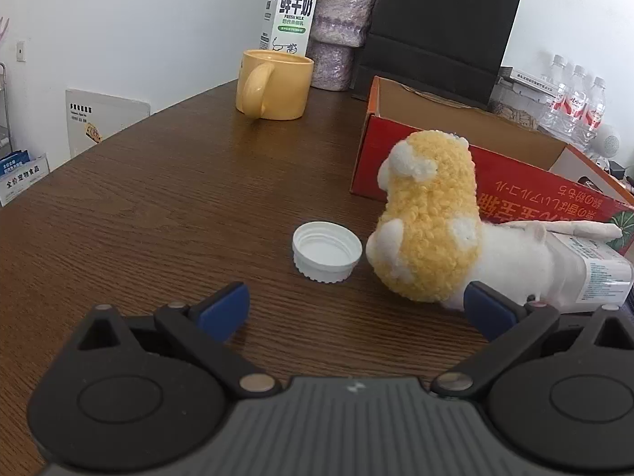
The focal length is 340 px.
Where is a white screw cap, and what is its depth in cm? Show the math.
Position in the image: (328, 252)
Opposite edges: (291, 244), (359, 261)
Apparent span = √((359 − 291)² + (261 − 244)²) = 70 px
Physical span ≈ 4.0 cm
Depth = focal length × physical span / apparent span = 340 × 4.0 / 70 = 19.4 cm
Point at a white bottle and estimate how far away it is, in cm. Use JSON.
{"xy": [599, 270], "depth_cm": 17.8}
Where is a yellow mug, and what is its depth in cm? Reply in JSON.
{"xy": [278, 89], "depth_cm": 38.5}
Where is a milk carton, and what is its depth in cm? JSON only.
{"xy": [291, 12], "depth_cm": 50.9}
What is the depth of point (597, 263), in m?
0.18
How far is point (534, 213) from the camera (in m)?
0.28
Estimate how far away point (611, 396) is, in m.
0.04
